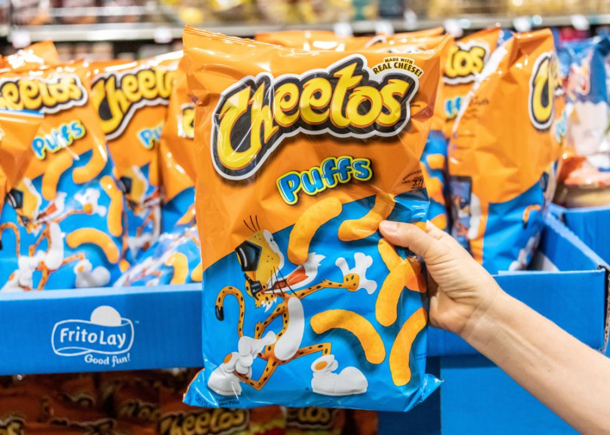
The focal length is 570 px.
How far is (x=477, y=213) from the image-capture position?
111 cm

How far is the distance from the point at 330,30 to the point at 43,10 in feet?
4.09

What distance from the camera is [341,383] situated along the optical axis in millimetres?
776

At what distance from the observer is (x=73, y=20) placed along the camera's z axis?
2506 mm

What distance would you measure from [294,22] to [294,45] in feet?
4.70

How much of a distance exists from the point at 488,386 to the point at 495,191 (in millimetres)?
365

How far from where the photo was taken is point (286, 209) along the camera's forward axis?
757 mm

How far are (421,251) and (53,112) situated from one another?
757 mm

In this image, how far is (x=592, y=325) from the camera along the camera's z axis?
35.0 inches

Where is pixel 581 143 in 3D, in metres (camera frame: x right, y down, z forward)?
(0.69, -0.18, 1.42)

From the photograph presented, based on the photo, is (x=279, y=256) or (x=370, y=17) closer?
(x=279, y=256)

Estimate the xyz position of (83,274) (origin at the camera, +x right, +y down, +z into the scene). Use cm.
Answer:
(-42, 11, 107)

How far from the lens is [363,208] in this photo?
0.77 m

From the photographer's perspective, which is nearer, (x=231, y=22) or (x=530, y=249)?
(x=530, y=249)

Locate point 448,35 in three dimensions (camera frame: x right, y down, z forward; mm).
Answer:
(202, -256, 802)

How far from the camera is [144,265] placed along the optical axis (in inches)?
43.3

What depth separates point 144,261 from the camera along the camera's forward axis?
1.12 m

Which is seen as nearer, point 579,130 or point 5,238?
point 5,238

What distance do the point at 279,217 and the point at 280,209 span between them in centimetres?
1

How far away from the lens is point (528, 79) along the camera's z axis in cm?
106

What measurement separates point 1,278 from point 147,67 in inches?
20.6

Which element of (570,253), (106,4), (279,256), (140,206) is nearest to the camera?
(279,256)

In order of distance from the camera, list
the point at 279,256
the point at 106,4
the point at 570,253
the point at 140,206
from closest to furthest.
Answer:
the point at 279,256
the point at 570,253
the point at 140,206
the point at 106,4
